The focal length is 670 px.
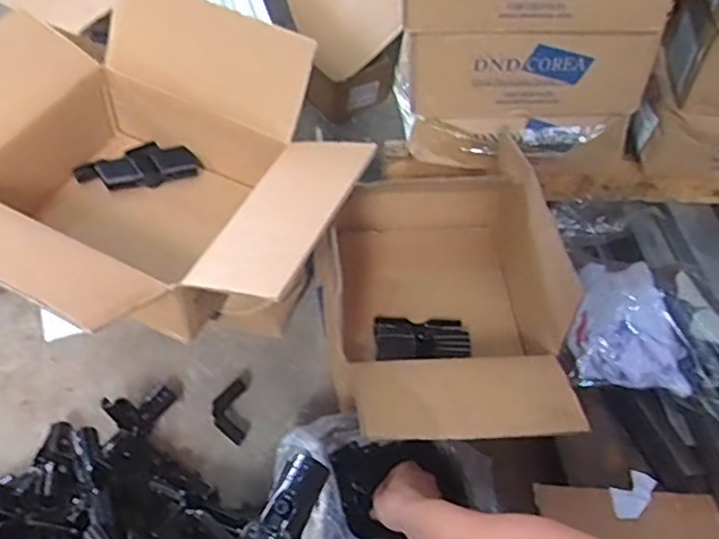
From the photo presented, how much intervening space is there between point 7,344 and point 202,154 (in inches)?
15.82

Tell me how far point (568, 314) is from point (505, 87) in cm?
31.4

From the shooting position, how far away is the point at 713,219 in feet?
3.841

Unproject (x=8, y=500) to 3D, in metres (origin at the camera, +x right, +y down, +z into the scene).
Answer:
(-0.422, 0.278, 0.807)

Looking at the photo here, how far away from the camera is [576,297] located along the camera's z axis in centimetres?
82.6

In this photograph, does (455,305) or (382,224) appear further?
(382,224)

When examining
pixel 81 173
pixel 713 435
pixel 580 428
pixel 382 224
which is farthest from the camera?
pixel 382 224

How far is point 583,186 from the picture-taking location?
110.8 centimetres

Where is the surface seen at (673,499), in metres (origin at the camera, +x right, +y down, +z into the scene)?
(0.412, 0.303, 0.880)

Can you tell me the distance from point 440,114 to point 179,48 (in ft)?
1.227

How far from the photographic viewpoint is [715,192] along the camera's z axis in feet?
3.674

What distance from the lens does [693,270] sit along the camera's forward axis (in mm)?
976

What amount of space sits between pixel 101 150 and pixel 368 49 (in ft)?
1.877

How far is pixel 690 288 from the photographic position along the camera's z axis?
94.9 centimetres

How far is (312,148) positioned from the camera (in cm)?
88.2

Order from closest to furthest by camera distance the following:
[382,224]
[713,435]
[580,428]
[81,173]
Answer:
[580,428] < [713,435] < [81,173] < [382,224]

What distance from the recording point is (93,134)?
1037mm

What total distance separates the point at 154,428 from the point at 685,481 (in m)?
0.717

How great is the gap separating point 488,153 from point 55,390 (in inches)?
27.95

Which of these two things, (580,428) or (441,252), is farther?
(441,252)

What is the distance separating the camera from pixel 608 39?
0.836 m

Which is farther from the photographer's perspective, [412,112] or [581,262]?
[581,262]

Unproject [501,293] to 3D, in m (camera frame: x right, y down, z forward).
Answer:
(0.218, 0.037, 1.026)
